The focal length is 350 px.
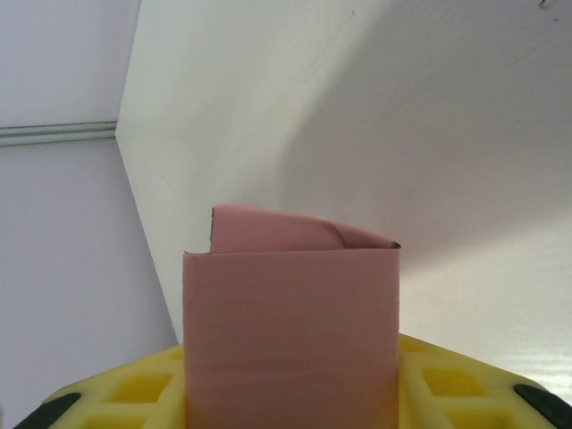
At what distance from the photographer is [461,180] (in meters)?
0.17

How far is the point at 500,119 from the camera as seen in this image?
0.15 metres

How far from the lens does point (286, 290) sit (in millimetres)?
67

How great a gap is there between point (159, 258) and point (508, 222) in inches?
25.10

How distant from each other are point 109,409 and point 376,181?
17.8cm

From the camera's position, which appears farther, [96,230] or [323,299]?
[96,230]

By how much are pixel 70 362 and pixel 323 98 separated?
64.6cm

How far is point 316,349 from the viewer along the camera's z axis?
0.222 ft

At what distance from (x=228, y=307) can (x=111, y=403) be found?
0.086ft

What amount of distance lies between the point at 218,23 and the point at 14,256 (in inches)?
22.73

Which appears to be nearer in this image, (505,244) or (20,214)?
(505,244)

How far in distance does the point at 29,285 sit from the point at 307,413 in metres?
0.72

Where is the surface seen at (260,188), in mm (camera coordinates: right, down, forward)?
(-25, -24, 316)

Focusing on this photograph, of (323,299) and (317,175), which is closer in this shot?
(323,299)

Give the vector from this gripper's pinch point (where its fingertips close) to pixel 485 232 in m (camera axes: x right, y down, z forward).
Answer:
(0.091, -0.027, 0.068)

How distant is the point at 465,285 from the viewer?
176 mm

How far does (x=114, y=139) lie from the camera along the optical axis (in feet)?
2.52

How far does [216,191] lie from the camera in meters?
0.39

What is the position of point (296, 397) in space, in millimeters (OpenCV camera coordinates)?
(2, 35, 67)

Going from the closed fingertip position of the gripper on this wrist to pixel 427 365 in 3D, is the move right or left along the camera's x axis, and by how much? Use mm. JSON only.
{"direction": "right", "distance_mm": 28}

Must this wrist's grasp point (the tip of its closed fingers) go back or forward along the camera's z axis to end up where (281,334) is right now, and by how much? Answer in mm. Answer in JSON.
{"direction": "back", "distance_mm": 26}

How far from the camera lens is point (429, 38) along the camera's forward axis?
163mm

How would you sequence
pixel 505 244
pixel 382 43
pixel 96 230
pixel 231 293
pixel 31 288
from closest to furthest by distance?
pixel 231 293, pixel 505 244, pixel 382 43, pixel 31 288, pixel 96 230

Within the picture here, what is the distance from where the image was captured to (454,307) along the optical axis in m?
0.18

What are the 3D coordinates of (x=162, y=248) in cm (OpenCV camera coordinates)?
(-23.5, 6.4, 65.1)

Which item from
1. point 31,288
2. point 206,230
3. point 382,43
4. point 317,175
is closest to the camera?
point 382,43

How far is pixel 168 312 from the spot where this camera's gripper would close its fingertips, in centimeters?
68.5
